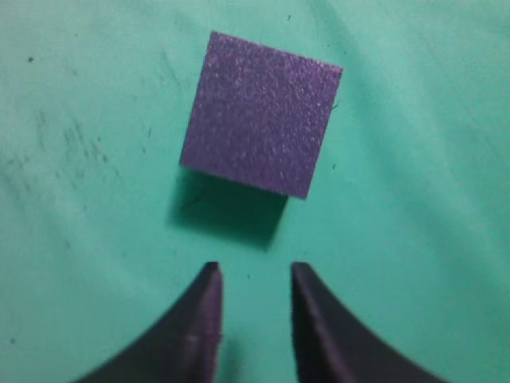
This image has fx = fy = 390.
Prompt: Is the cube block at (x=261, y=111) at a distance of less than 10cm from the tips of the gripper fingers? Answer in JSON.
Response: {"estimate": true}

